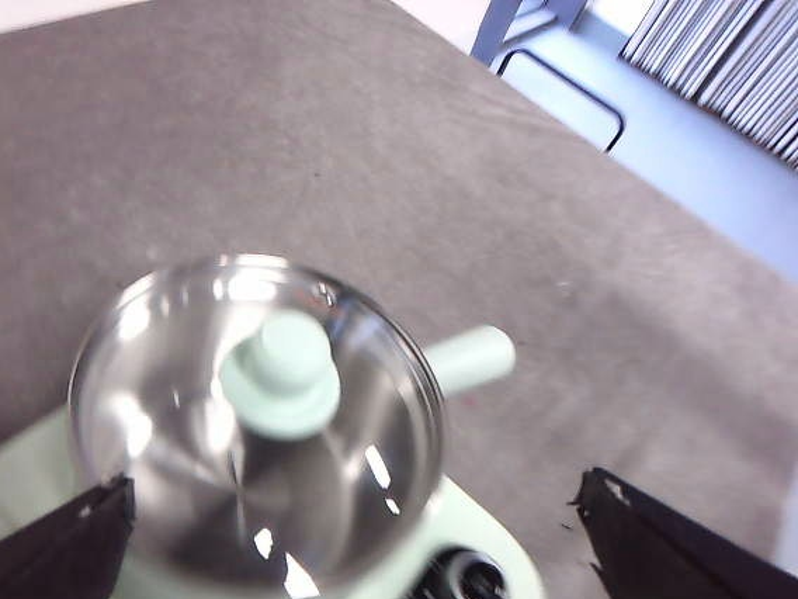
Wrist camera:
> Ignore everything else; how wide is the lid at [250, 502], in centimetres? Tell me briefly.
The lid at [250, 502] has a width of 15.4 cm.
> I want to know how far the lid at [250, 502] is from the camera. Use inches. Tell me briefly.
The lid at [250, 502] lies at roughly 9.7 in from the camera.
